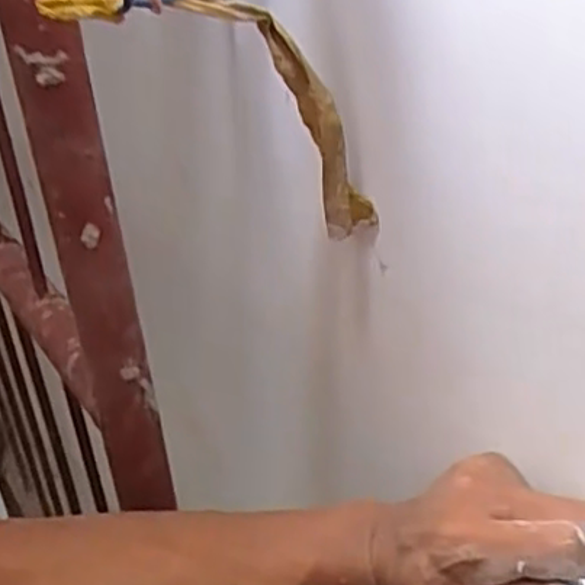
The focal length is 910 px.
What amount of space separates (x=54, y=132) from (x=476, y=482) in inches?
8.94

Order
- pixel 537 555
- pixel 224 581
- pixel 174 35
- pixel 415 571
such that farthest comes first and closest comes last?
pixel 174 35
pixel 224 581
pixel 415 571
pixel 537 555

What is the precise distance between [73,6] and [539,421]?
25.2 cm

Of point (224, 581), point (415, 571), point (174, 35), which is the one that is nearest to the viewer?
point (415, 571)

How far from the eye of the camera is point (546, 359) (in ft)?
1.222

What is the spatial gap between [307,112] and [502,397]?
0.156 m

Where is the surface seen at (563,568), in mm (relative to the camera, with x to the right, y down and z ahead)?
(105, 107, 341)

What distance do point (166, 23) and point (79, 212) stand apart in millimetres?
141

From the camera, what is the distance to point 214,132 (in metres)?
0.522

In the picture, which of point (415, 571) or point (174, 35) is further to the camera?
point (174, 35)

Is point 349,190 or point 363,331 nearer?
point 349,190

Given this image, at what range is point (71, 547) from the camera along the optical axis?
1.398 feet

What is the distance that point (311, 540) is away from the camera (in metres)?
0.436

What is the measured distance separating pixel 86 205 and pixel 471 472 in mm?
202

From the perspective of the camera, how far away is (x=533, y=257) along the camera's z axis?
1.190 ft

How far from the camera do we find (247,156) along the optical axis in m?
0.517

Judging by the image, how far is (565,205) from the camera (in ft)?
1.135

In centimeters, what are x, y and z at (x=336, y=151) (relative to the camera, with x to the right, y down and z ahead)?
(2.0, -6.3, 41.4)

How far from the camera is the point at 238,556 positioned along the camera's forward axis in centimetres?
42.8

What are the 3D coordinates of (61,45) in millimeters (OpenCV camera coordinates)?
(-92, -98, 373)

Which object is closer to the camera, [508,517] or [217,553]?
[508,517]

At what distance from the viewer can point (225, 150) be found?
525 mm
